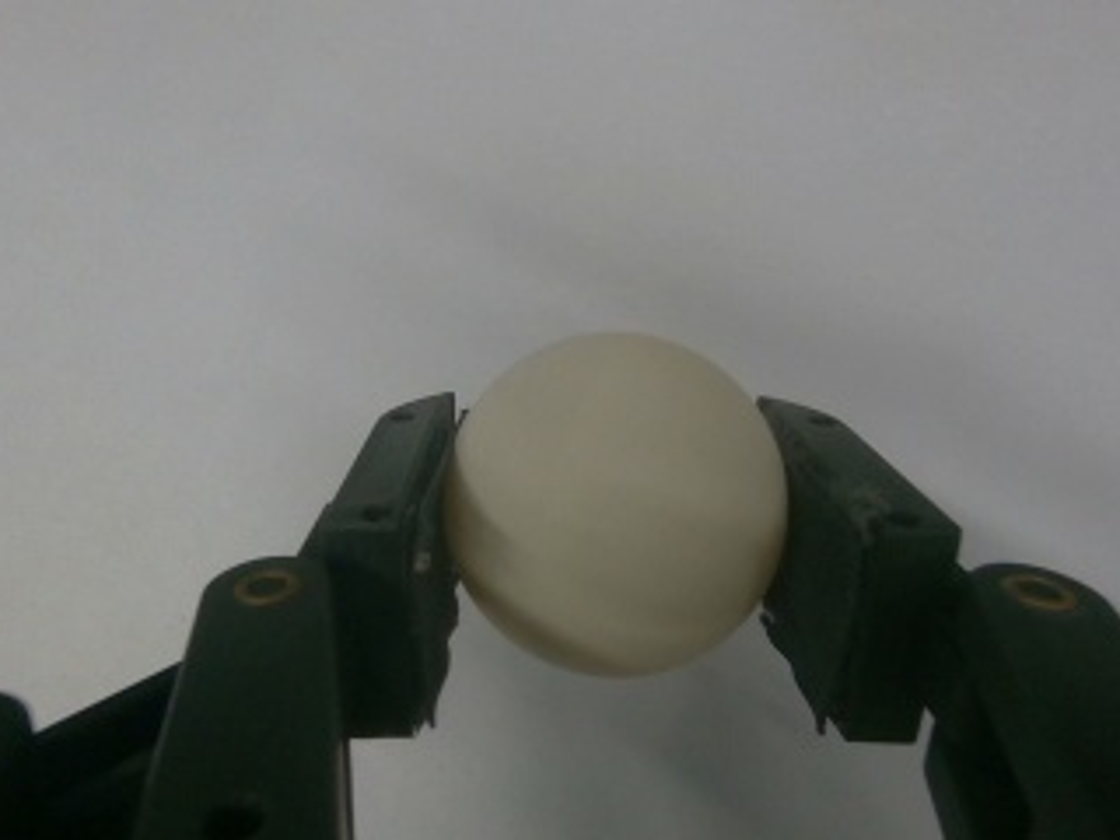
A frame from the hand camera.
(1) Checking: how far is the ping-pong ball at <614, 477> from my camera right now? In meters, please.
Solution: The ping-pong ball at <614, 477> sits 0.081m from the camera.
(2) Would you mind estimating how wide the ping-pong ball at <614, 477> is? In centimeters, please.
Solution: The breadth of the ping-pong ball at <614, 477> is about 3.8cm.
